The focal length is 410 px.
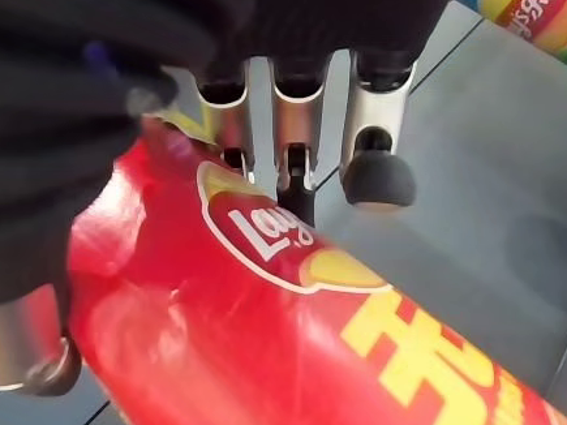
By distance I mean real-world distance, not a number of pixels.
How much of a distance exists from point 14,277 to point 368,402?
63 mm

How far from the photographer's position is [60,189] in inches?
2.39

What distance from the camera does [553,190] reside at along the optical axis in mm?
391

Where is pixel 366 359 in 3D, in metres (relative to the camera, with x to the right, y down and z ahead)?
(0.015, 0.027, 0.076)

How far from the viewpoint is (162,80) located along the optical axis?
2.56 inches

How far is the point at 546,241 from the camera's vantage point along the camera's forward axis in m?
0.361

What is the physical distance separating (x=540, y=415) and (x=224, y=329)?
0.195 ft

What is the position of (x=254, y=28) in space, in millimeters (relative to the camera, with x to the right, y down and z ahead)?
(-5, -33, 73)

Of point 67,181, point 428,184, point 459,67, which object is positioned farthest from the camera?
point 459,67

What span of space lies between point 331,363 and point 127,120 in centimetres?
5.6

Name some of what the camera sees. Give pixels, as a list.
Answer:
- red chip can [296,378]

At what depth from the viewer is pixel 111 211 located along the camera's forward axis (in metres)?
0.097

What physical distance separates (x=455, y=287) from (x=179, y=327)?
297 mm

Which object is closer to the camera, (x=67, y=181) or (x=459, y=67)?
(x=67, y=181)

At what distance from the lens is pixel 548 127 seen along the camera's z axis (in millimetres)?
430

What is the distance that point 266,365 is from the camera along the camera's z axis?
2.97 inches

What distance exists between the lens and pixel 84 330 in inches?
3.41

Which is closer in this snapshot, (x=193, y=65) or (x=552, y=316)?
(x=193, y=65)
